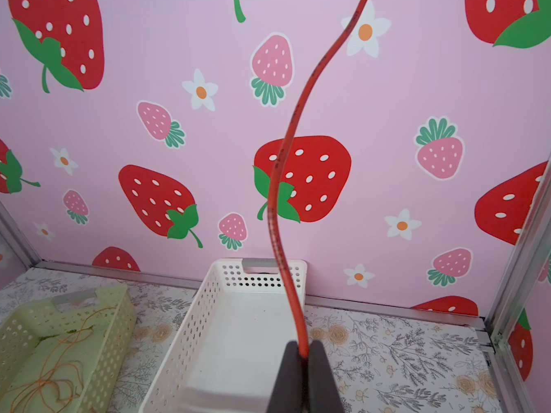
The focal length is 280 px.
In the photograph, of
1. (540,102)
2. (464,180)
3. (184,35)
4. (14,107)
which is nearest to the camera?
(540,102)

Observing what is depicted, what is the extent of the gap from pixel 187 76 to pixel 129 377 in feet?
1.655

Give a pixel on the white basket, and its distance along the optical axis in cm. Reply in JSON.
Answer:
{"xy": [180, 345], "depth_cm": 49.2}

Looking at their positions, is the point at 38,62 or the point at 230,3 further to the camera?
the point at 38,62

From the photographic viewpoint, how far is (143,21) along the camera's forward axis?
0.444 m

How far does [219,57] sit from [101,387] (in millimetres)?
525

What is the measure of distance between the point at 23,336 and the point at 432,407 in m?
0.753

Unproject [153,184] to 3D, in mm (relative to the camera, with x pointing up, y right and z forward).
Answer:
(44, -254, 614)

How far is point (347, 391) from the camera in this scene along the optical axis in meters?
0.448

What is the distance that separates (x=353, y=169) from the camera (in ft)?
1.496

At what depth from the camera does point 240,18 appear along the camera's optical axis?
0.395 metres

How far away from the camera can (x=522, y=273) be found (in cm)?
42.0

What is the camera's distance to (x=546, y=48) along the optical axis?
295mm

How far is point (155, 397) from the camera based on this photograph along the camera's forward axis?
1.397 ft

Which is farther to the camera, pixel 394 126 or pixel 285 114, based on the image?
pixel 285 114

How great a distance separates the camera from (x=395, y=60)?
14.01 inches

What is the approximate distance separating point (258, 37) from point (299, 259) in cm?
39.7

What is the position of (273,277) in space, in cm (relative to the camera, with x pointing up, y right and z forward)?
(-14.5, -0.2, 61.4)
